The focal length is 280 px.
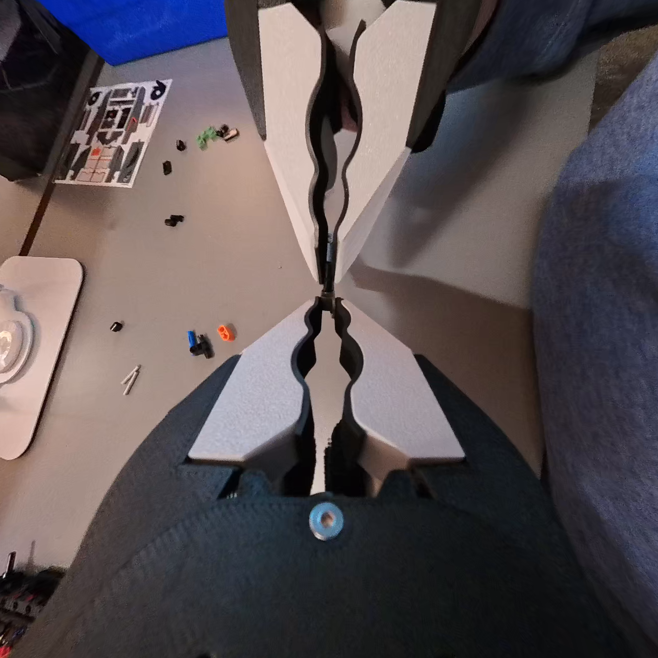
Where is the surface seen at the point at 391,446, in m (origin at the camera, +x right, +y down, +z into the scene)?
(0.015, 0.028, 0.065)

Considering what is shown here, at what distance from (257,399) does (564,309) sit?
0.546 feet

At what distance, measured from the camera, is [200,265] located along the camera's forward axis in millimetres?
272

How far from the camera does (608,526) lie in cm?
12.6

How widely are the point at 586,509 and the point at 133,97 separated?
58.8 centimetres

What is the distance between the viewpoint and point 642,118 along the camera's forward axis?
0.127 meters

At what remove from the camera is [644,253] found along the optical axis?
11.1 centimetres

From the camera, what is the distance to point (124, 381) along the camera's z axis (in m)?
0.267

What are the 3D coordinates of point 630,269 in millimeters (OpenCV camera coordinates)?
(129, -25, 118)

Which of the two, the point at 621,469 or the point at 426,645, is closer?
the point at 426,645

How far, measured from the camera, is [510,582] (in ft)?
0.138

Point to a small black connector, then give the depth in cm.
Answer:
(327, 296), 14.4 cm

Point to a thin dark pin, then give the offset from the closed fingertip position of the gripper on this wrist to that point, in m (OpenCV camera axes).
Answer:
(328, 249), offset (0.000, -0.024, -0.014)

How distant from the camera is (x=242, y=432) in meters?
0.069

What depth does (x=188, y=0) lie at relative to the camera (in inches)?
11.56

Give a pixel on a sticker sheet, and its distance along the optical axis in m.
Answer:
(113, 131), 0.358 m

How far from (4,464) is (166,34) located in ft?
1.724

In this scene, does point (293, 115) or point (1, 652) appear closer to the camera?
point (293, 115)

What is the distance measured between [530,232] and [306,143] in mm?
167

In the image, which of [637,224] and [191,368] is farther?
[191,368]
